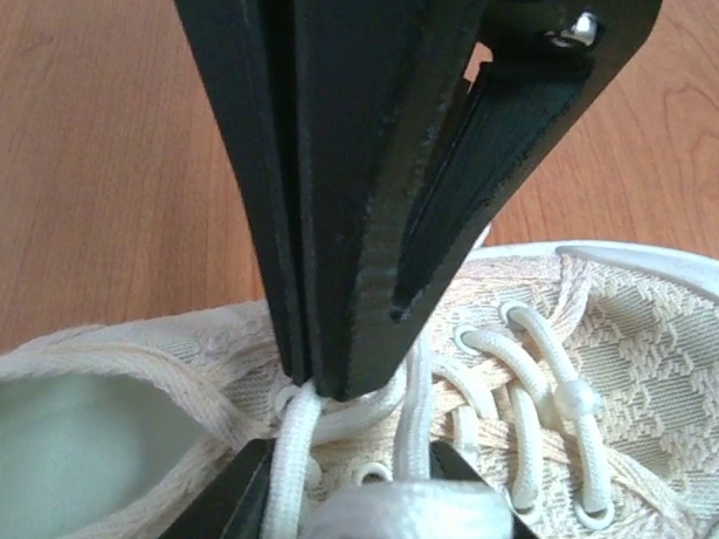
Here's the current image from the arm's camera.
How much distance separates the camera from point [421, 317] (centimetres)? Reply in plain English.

Along the camera's viewing axis, point [421, 317] is 8.6 cm out.

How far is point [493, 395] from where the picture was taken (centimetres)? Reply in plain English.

In this image, the depth of point [493, 395] is roughly 12.1 cm.

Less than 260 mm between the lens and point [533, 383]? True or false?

True.

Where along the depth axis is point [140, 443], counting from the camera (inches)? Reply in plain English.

The distance from the camera to point [140, 443] is 4.8 in.

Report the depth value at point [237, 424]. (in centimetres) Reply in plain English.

Point [237, 424] lies at roughly 10.6 cm from the camera.

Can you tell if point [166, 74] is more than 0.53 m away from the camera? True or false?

False.

